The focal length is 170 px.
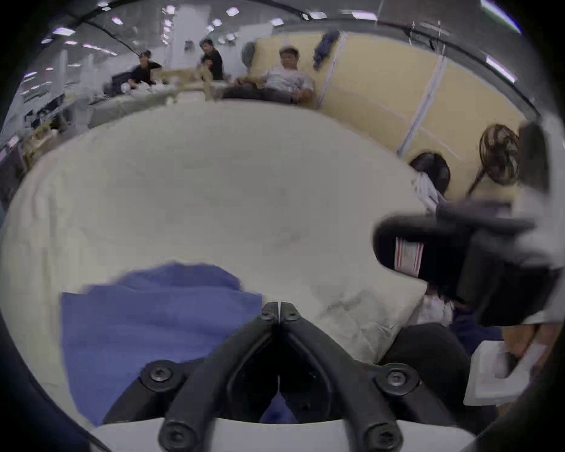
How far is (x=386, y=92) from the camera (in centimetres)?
94.7

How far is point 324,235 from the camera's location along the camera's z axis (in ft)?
0.89

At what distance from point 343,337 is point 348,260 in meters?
0.12

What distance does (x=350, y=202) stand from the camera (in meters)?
0.35

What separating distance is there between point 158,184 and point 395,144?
4.927ft

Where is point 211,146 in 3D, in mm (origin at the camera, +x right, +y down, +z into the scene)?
(-181, -205, 389)

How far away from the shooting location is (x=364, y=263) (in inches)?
9.81

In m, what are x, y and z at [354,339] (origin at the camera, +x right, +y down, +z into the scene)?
(0.084, 0.133, 0.163)

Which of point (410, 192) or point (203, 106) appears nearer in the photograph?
point (410, 192)

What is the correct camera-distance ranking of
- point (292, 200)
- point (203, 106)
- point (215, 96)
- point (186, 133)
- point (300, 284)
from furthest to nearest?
point (215, 96), point (203, 106), point (186, 133), point (292, 200), point (300, 284)

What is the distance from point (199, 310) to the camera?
147 millimetres

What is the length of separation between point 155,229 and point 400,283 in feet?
1.28

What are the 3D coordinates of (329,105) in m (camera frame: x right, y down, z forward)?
(0.474, -1.207, 1.414)

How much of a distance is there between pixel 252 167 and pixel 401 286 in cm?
36.9

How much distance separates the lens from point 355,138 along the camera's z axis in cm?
84.9

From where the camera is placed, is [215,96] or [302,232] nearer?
[302,232]

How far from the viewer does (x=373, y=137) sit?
3.964 ft

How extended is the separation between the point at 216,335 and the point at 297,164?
0.39m

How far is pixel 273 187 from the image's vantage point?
325 millimetres

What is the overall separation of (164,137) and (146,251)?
15.58 inches

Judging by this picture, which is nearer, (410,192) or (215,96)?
(410,192)

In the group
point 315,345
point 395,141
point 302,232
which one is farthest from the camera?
point 395,141

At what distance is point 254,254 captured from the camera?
21.9 centimetres
